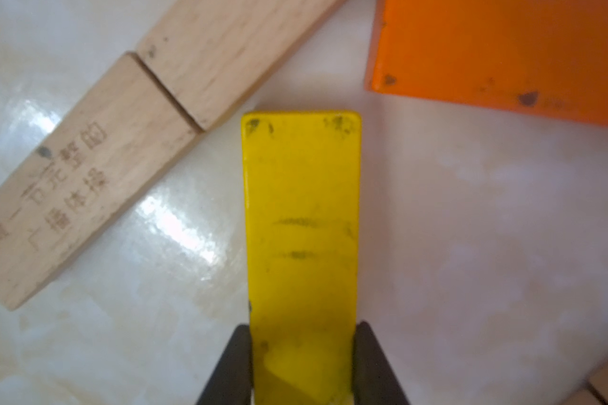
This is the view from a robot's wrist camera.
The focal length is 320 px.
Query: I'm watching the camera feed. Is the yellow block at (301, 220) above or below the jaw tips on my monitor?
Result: above
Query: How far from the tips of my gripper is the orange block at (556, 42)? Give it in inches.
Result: 3.9in
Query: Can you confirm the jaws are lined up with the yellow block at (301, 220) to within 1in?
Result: no
